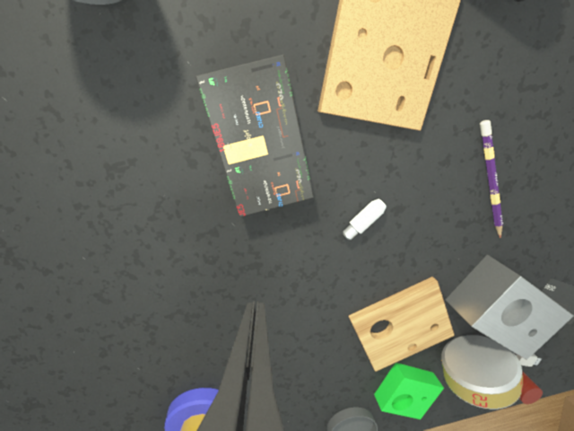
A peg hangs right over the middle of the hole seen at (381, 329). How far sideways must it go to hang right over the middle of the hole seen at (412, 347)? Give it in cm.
6

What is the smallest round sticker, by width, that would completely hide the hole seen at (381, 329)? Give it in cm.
3

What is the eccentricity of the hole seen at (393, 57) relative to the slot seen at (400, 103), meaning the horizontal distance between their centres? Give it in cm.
4

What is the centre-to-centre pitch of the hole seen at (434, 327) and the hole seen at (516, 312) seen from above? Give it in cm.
8

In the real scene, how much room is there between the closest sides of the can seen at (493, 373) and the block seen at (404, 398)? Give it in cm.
2

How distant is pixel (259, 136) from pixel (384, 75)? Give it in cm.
13

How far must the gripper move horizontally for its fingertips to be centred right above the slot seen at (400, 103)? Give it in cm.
16

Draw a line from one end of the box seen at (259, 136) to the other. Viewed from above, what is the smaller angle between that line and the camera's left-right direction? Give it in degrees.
77

